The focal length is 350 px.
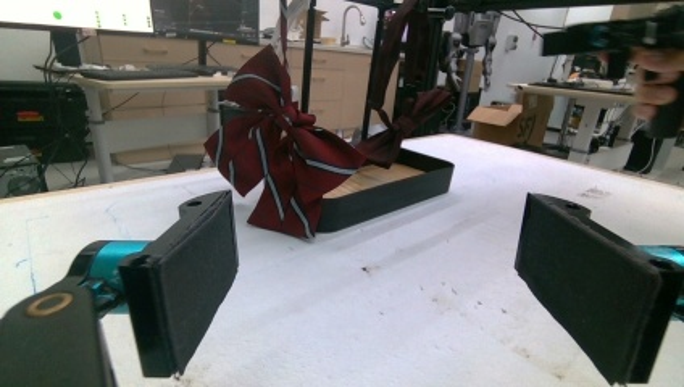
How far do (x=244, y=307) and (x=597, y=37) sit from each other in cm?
33.4

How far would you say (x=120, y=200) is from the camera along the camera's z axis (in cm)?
31.3

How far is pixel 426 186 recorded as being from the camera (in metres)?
0.357

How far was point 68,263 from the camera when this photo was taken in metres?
0.222

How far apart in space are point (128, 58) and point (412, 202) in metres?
2.400

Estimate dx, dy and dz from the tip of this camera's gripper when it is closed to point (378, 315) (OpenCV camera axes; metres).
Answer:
(0.011, 0.061, 0.084)

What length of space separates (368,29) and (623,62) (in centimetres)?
333.4

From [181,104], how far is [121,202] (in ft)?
7.519

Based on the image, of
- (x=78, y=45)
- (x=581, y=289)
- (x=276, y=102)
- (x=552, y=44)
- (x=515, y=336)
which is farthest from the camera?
(x=78, y=45)

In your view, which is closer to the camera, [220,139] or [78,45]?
[220,139]

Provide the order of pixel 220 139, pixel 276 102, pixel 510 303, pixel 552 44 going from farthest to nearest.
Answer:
1. pixel 552 44
2. pixel 220 139
3. pixel 276 102
4. pixel 510 303

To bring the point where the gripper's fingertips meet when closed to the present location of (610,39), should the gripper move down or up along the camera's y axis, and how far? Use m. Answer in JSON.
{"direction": "up", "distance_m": 0.131}

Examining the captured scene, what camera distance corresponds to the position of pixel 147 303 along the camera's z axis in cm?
6.1

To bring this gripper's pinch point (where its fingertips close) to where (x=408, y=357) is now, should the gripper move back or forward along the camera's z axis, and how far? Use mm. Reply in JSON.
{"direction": "forward", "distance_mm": 57}

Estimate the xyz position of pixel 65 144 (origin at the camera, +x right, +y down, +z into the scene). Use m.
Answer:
(-1.759, -0.312, 2.205)

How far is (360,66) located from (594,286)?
3400 millimetres

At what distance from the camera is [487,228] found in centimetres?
31.4

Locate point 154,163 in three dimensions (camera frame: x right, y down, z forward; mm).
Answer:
(-1287, -204, 2383)

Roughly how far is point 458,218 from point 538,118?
2363 millimetres

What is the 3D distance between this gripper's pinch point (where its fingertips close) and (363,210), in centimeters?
18.9

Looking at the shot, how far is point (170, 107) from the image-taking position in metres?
2.334

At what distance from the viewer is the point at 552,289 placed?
0.274 feet

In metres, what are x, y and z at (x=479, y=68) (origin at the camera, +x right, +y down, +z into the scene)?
(1.457, -1.325, 3.697)

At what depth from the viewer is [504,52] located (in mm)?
3908

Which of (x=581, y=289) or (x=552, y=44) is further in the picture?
(x=552, y=44)

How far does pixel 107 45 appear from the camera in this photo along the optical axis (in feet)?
6.701

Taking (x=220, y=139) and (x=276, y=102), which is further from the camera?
(x=220, y=139)
